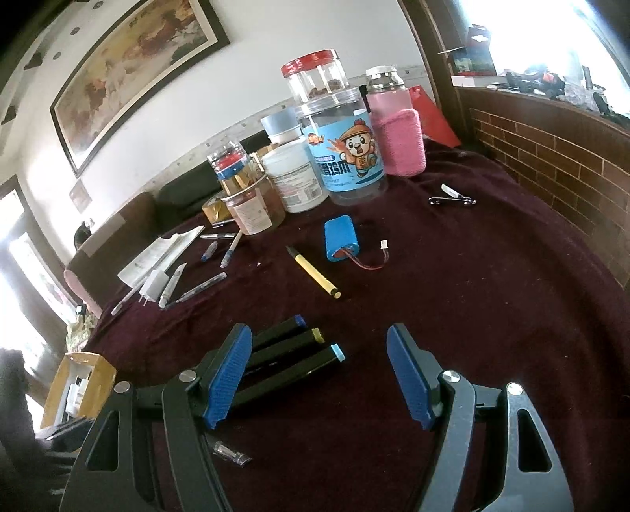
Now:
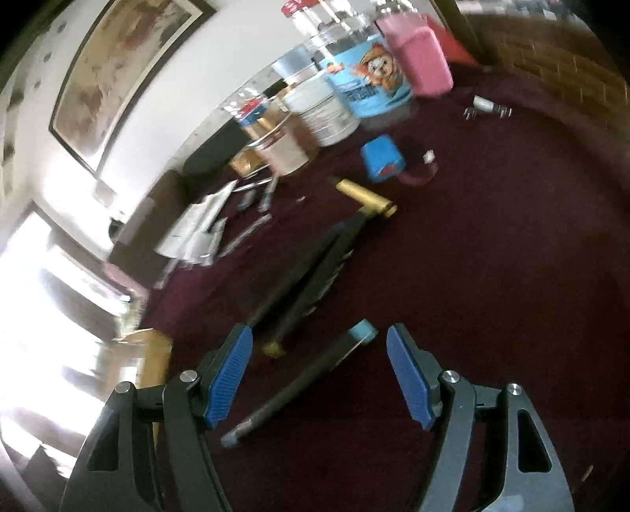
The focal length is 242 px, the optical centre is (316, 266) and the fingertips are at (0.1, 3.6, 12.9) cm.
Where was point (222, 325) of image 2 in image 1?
[166, 368]
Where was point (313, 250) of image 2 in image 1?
[262, 318]
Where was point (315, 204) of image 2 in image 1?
[271, 272]
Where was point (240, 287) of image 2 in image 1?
[189, 337]
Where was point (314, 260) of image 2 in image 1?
[261, 330]
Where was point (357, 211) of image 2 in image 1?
[307, 289]
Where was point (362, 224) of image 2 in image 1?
[311, 302]
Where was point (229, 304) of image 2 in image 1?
[176, 351]
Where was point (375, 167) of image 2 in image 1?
[330, 248]
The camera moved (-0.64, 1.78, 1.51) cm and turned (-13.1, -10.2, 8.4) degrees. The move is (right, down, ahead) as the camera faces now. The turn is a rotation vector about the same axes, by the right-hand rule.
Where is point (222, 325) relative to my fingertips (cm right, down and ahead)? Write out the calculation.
Match in image 1: (166, 368)
Lens distortion: too large to triangulate
Depth by eye ~ 26.2 cm
Right of the camera ~ -11.0 cm
Down from the camera ~ 6.9 cm
From the fingertips = (right, down, depth) - fingertips = (-11.0, 6.9, 26.2) - (0.1, 3.6, 12.9) = (-11.1, 3.3, 13.3) cm
Between the fingers? no
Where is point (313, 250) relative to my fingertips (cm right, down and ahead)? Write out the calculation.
Match in image 1: (262, 318)
Lens distortion: too large to triangulate
Depth by eye ~ 22.2 cm
Right of the camera = (x - centre x) * depth / focal length = (313 - 316) * 22.2 / 242 = -0.3 cm
Down from the camera = (y - centre y) * depth / focal length = (250 - 266) * 22.2 / 242 = -1.5 cm
From the fingertips = (right, down, depth) - fingertips = (-0.3, -1.5, 22.2) - (0.1, 3.6, 12.9) = (-0.4, -5.1, 9.3) cm
Between the fingers? no
